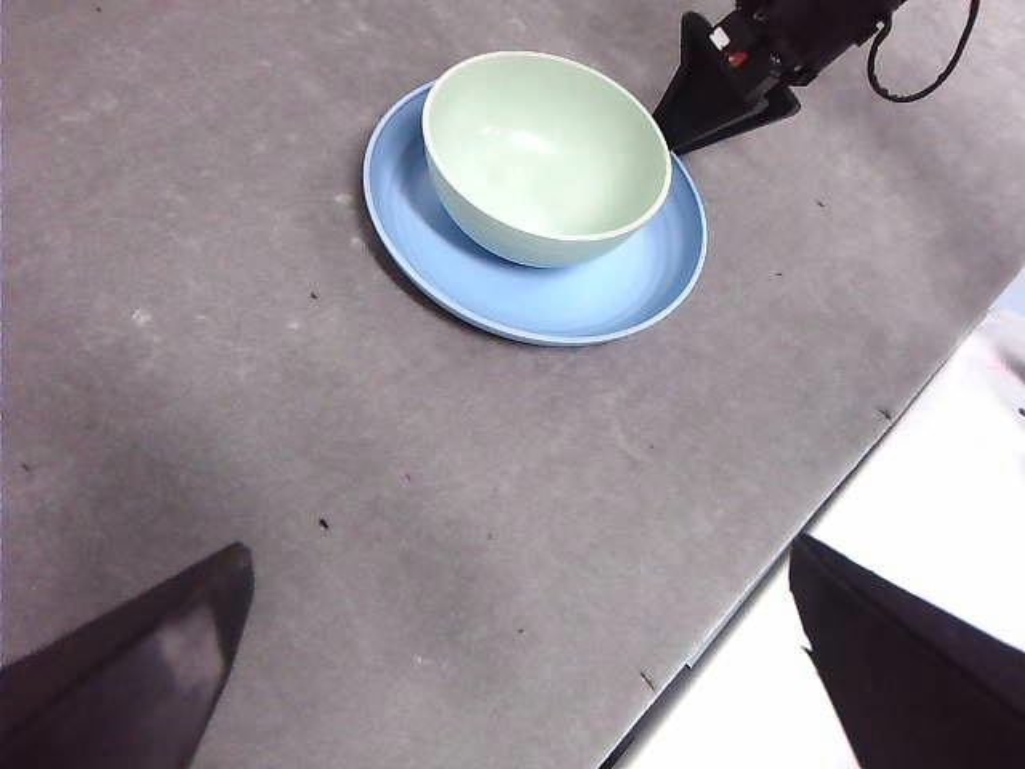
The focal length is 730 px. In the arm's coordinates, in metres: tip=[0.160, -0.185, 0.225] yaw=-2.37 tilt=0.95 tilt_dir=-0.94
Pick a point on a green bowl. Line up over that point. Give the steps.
Green bowl: pixel (545, 151)
Going straight down, the gripper lands at: (429, 737)
Gap right in the picture ≈ 0.046 m
Gap up in the picture ≈ 0.327 m
Picture right, in the arm's axes = (cos(yaw), sin(yaw)) = (cos(-2.37), sin(-2.37)) = (-0.717, -0.697)
Picture up, in the arm's axes = (-sin(yaw), cos(yaw)) = (0.697, -0.717)
Move = gap right · picture right + gap up · picture up = 0.046 · (-0.717, -0.697) + 0.327 · (0.697, -0.717) = (0.195, -0.267) m
New position = tip + move = (0.160, -0.185) + (0.195, -0.267) = (0.355, -0.452) m
Length of the move = √(0.195² + (-0.267)²) = 0.331 m
Lined up already (within 0.02 m)? 0.331 ≥ 0.02, so no
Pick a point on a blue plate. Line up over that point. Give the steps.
Blue plate: pixel (617, 289)
Going straight down, the gripper lands at: (429, 737)
Gap right in the picture ≈ 0.090 m
Gap up in the picture ≈ 0.235 m
Picture right, in the arm's axes = (cos(yaw), sin(yaw)) = (cos(-2.37), sin(-2.37)) = (-0.717, -0.697)
Picture up, in the arm's axes = (-sin(yaw), cos(yaw)) = (0.697, -0.717)
Move = gap right · picture right + gap up · picture up = 0.090 · (-0.717, -0.697) + 0.235 · (0.697, -0.717) = (0.099, -0.231) m
New position = tip + move = (0.160, -0.185) + (0.099, -0.231) = (0.259, -0.416) m
Length of the move = √(0.099² + (-0.231)²) = 0.251 m
Lined up already (within 0.02 m)? 0.251 ≥ 0.02, so no
